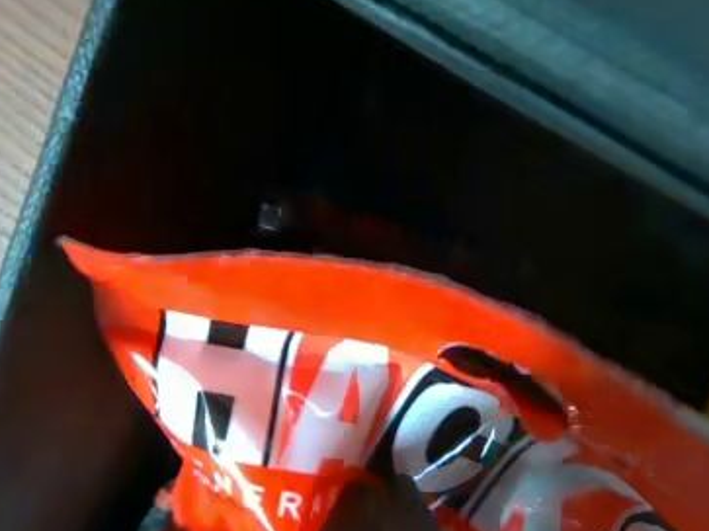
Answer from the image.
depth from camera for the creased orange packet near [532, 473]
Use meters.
0.095 metres.

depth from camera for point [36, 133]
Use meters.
0.154 metres.

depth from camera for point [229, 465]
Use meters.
0.084 metres.

